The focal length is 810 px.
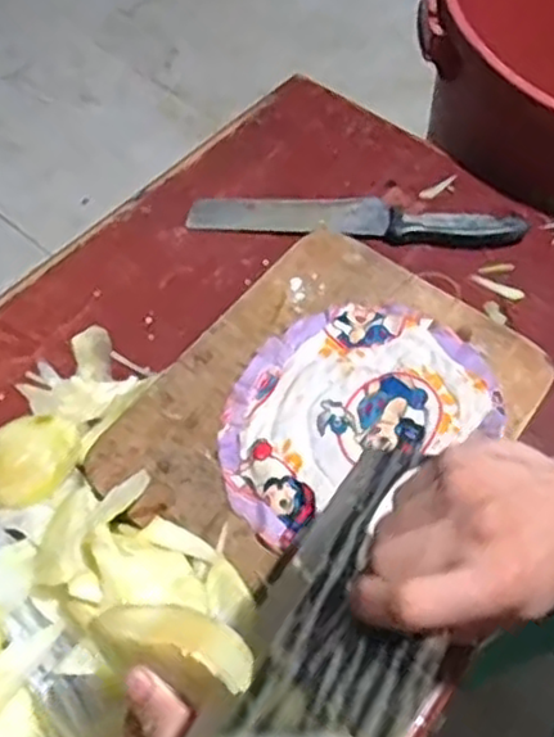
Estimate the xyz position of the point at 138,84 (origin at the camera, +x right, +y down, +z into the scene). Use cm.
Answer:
(-25.1, -52.0, 147.4)

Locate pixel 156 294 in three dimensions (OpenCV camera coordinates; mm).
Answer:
(-99, -62, 674)

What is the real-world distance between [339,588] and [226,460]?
0.677ft

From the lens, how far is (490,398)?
584 millimetres

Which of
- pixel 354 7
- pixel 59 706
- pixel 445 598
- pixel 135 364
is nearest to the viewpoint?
pixel 445 598

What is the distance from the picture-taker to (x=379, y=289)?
64.2cm

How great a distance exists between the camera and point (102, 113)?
1.457 m

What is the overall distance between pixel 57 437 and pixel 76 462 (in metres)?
0.022

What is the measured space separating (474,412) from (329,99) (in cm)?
38.7

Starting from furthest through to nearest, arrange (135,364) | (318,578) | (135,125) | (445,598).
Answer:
(135,125) > (135,364) > (318,578) > (445,598)

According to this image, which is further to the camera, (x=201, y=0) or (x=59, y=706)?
(x=201, y=0)

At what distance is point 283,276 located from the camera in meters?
0.650

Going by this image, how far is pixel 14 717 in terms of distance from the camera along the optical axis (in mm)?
470

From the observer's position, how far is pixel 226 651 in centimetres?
34.2

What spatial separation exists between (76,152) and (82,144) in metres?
0.020

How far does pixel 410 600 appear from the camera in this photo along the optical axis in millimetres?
313

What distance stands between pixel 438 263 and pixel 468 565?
0.416 meters

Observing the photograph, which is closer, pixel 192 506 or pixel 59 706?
pixel 59 706

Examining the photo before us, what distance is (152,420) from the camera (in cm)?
57.8

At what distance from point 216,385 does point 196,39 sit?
1156 millimetres

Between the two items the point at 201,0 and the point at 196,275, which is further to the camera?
the point at 201,0

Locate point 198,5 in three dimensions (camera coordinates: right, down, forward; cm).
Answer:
(-14.9, -69.6, 153.5)

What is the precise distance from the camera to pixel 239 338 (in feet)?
2.015
